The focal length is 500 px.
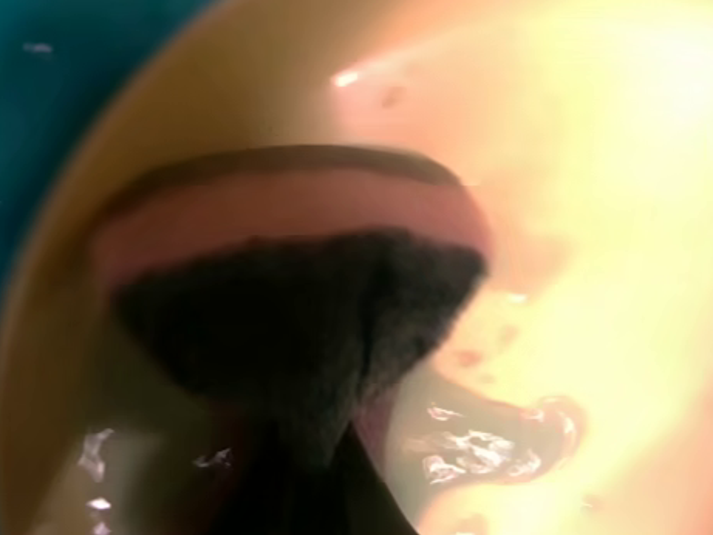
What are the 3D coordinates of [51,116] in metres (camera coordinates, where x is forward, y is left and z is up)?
(0.078, 0.050, 0.025)

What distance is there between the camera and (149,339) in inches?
3.57

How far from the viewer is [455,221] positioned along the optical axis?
9.5 cm

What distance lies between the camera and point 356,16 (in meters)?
0.081

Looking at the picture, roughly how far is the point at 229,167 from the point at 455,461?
0.076 meters

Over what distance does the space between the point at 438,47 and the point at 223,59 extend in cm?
3.6

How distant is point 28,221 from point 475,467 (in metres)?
0.101

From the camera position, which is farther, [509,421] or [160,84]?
[509,421]

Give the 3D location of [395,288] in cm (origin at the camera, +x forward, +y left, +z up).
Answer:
(9.3, -0.7, -0.4)

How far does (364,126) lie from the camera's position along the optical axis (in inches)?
3.45

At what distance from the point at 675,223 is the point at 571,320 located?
0.090 feet

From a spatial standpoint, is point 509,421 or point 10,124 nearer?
point 10,124

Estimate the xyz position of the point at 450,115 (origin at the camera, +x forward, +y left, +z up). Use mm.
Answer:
(88, -16, 26)

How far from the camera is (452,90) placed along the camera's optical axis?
0.285 ft

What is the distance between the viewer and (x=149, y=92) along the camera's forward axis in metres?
0.080

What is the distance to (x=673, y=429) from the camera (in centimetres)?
12.0

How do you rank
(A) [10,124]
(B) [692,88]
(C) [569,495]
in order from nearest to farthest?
(A) [10,124]
(B) [692,88]
(C) [569,495]

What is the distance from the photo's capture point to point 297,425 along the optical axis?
82 mm

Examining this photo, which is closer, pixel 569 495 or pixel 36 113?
pixel 36 113

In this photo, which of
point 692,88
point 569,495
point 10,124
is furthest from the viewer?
point 569,495

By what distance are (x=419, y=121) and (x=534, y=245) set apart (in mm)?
33

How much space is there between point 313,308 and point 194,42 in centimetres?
4.9

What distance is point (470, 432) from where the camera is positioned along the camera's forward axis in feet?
0.355
